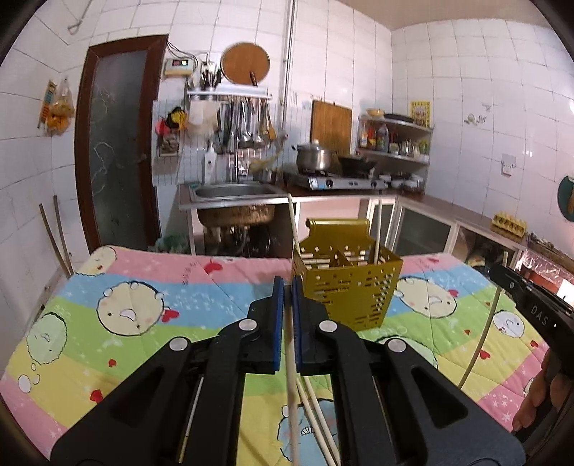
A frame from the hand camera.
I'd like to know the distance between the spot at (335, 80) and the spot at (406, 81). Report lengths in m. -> 0.92 m
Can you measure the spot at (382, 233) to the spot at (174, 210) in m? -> 1.60 m
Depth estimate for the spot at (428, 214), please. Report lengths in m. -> 1.35 m
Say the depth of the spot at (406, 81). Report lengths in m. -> 1.76 m
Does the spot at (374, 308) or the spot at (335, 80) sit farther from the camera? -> the spot at (335, 80)
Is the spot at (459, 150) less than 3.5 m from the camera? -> yes
